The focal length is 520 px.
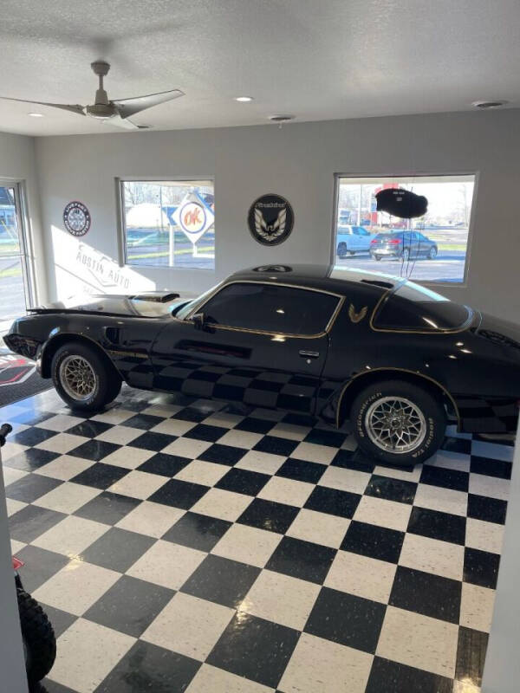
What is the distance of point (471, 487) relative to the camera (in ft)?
10.4

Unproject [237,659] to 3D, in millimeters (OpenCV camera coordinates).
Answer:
(-81, 1152, 1898)

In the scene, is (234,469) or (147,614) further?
(234,469)

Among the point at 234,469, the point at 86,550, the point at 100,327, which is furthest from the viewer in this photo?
the point at 100,327

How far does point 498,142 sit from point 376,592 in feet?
15.6

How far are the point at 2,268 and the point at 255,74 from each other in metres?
5.47

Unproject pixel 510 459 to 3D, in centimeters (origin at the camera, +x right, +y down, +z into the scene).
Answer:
(172, 78, 354)

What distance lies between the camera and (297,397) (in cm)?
352

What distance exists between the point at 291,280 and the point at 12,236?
5.74 metres

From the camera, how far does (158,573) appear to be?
2.35 meters

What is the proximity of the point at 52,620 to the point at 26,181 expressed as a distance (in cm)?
714

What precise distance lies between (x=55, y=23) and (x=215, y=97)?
199 cm

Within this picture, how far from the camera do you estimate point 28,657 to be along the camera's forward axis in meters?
1.64

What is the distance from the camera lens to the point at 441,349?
10.4 feet

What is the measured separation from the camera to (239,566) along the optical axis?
2406mm

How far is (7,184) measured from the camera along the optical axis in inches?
299

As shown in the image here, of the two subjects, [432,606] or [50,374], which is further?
[50,374]

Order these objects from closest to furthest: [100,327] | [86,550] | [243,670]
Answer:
[243,670]
[86,550]
[100,327]

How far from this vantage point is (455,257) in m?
5.81

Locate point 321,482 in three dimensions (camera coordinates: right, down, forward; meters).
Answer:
(0.38, 0.84, 3.19)

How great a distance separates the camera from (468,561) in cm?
246

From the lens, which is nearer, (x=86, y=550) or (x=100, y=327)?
(x=86, y=550)

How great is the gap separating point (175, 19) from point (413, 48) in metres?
1.50
